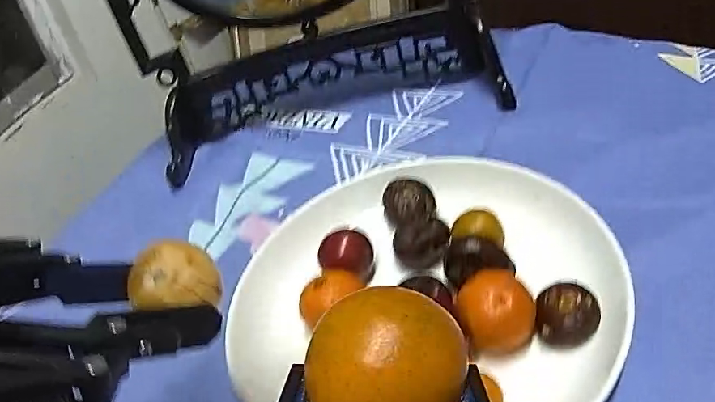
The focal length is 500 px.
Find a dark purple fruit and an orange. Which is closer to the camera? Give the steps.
Dark purple fruit: pixel (565, 306), depth ≈ 27.4 cm
Orange: pixel (385, 372), depth ≈ 10.0 cm
Compare the depths: 10.0 < 27.4
Closer: orange
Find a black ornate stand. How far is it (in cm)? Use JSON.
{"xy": [444, 44], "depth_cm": 51.4}
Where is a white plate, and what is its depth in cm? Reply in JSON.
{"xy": [555, 237], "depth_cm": 33.0}
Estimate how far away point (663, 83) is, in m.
0.456
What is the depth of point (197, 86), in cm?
52.7
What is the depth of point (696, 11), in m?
0.846
